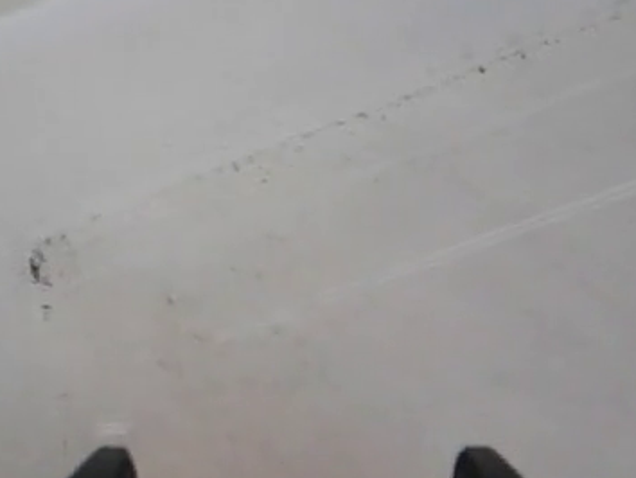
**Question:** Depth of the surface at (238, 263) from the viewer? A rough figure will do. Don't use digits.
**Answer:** Nineteen centimetres

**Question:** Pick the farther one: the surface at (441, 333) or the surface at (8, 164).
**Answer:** The surface at (8, 164)

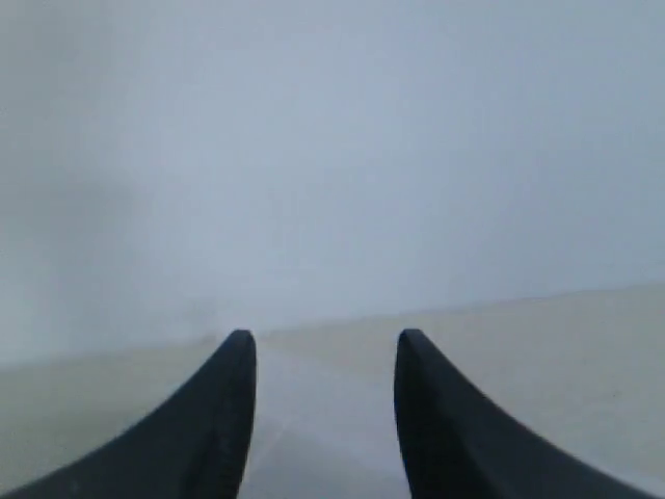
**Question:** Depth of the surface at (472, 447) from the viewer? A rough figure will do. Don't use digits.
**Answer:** Seven centimetres

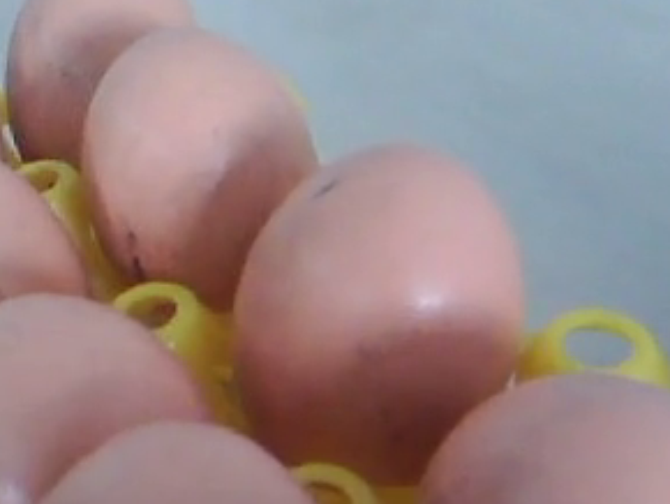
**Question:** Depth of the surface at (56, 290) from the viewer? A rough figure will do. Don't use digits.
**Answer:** Eighteen centimetres

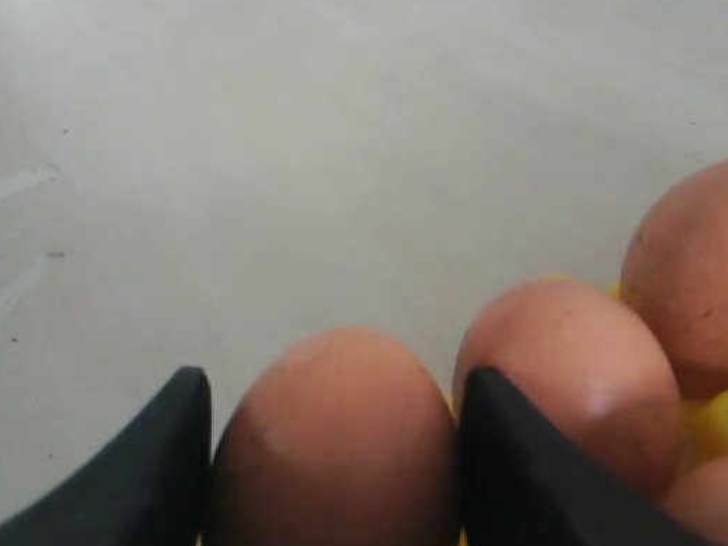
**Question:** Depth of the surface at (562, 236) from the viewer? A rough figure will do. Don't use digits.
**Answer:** Twenty-five centimetres

